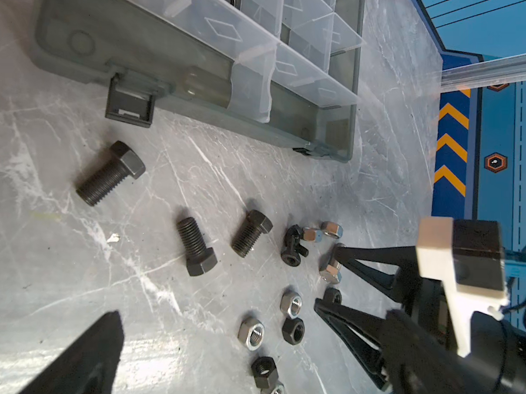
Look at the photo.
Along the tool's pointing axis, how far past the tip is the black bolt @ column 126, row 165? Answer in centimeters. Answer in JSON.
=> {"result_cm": 11}
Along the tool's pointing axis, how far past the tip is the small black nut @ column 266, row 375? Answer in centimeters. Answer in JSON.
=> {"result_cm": 11}
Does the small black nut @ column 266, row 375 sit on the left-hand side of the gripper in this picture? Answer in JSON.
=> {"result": false}
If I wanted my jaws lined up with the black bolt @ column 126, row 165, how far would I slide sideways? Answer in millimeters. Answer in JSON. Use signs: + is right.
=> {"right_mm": -79}
